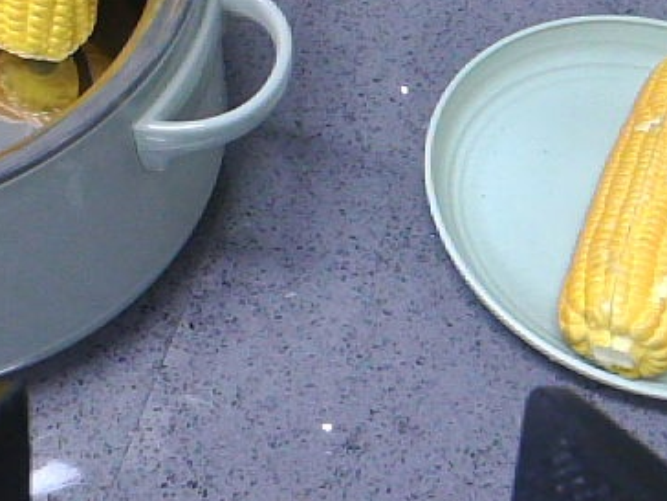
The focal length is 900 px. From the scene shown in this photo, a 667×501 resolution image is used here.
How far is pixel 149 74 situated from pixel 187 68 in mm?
18

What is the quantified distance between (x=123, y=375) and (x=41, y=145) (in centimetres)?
13.4

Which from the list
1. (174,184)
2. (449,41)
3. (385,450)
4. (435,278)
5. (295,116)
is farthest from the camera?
(449,41)

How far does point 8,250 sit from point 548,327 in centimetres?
21.8

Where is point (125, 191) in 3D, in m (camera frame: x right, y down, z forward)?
(-0.070, -0.020, 0.301)

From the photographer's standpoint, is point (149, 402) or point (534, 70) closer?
point (149, 402)

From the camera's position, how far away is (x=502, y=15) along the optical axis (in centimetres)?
48.7

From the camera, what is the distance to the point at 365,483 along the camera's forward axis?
356mm

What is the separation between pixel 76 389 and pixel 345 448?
4.36 inches

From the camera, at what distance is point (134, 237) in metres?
0.324

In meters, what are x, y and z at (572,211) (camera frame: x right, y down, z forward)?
(0.108, -0.017, 0.419)

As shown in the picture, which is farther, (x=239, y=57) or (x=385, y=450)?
(x=239, y=57)

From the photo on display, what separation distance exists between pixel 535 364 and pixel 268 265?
0.120 m

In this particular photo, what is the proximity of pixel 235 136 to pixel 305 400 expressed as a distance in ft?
0.421

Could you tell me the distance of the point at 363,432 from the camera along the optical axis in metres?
0.366

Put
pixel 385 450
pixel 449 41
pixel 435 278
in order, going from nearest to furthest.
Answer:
pixel 385 450
pixel 435 278
pixel 449 41

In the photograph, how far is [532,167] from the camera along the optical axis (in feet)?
1.407

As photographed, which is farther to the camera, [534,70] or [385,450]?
[534,70]

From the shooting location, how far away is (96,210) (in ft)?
0.965

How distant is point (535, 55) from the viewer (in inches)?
17.60

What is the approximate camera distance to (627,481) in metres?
0.095

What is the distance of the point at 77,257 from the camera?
30.3 centimetres

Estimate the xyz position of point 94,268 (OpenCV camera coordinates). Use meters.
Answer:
(-0.084, 0.007, 0.315)
